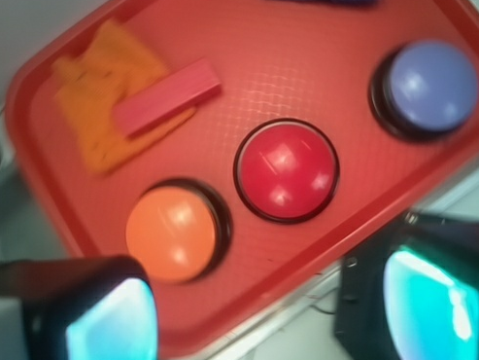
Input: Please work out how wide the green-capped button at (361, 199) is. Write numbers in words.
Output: Can't see any green-capped button.
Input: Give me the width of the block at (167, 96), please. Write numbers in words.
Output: Three centimetres.
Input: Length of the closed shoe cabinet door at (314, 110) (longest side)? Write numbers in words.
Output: Not found.
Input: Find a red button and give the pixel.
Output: (287, 169)
